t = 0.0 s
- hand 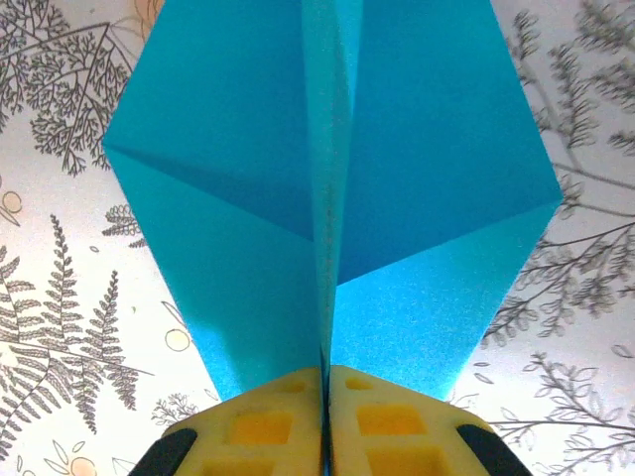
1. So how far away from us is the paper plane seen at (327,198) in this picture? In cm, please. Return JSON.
{"value_cm": 8}
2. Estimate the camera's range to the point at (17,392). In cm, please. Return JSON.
{"value_cm": 14}
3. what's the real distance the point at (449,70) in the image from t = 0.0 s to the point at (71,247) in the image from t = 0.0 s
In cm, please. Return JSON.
{"value_cm": 13}
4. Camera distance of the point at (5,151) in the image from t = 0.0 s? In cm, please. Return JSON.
{"value_cm": 13}
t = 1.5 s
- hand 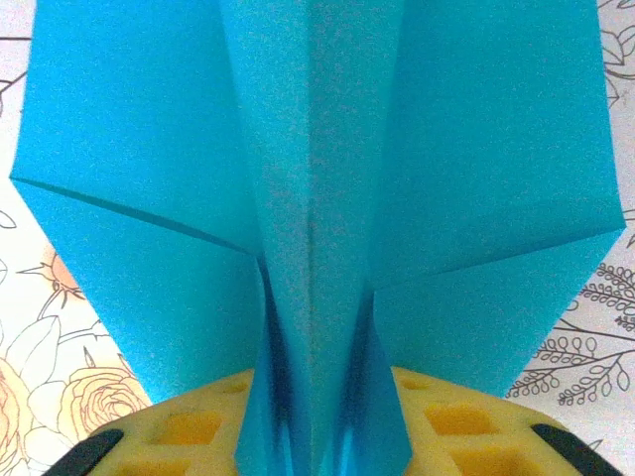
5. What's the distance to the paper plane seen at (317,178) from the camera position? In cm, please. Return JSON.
{"value_cm": 7}
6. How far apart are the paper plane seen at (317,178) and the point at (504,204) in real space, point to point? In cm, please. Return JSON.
{"value_cm": 4}
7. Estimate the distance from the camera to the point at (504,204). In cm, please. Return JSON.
{"value_cm": 8}
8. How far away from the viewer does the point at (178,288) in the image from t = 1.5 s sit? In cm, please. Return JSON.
{"value_cm": 8}
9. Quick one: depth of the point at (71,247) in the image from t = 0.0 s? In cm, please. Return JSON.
{"value_cm": 13}
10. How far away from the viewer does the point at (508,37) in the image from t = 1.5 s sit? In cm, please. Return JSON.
{"value_cm": 8}
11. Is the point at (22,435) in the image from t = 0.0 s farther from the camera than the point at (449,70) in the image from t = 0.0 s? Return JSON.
{"value": true}
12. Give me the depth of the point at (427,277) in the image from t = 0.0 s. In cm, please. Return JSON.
{"value_cm": 8}
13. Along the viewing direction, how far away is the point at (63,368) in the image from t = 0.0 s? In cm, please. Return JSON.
{"value_cm": 14}
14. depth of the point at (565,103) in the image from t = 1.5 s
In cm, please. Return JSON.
{"value_cm": 8}
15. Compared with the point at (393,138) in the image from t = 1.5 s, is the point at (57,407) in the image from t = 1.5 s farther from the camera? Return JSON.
{"value": true}
